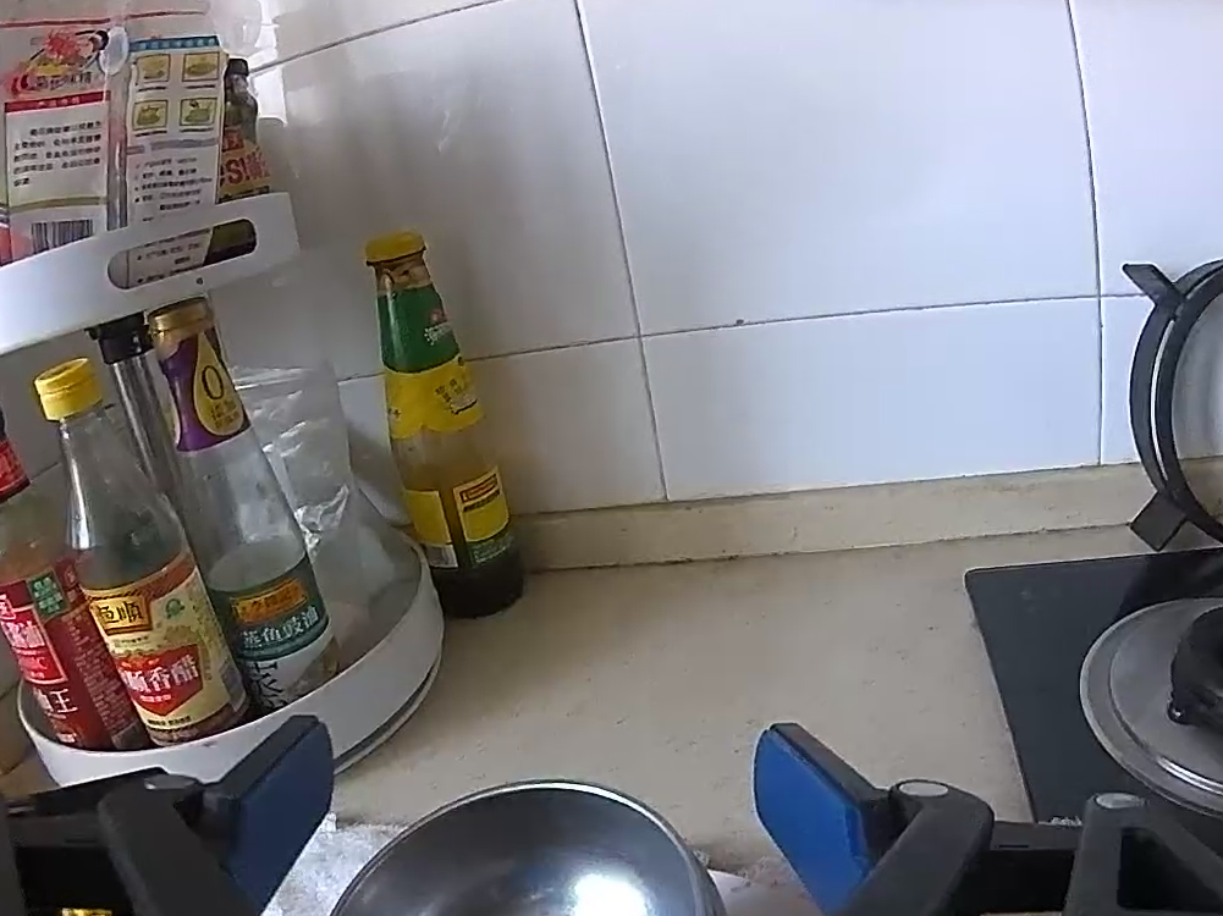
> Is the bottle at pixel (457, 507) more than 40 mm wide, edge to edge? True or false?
True
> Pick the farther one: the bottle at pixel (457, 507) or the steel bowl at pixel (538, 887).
bottle
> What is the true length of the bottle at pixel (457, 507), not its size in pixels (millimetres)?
266
